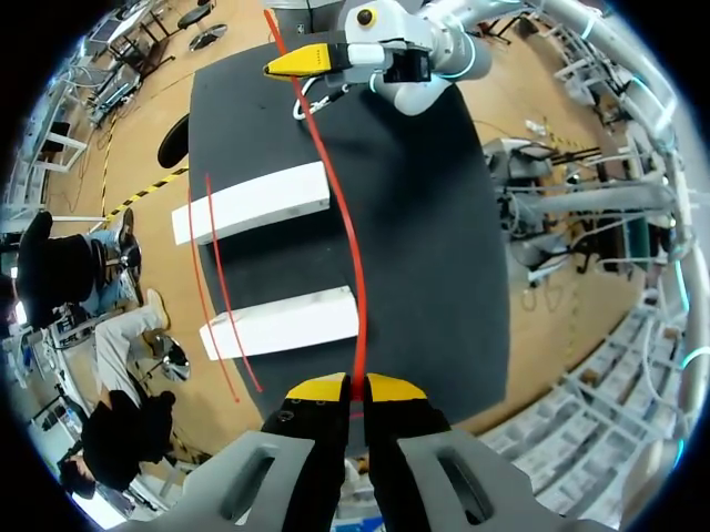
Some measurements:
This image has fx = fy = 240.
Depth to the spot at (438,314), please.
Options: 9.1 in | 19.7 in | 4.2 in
19.7 in
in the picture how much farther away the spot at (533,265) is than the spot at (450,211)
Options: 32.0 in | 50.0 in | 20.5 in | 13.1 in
20.5 in
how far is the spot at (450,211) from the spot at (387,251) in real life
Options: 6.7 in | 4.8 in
6.7 in
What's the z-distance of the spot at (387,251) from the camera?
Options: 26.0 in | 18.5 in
18.5 in
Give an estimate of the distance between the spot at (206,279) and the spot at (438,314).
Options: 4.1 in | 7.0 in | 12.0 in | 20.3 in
20.3 in
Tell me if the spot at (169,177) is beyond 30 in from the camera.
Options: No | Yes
Yes
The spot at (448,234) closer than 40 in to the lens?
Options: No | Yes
Yes
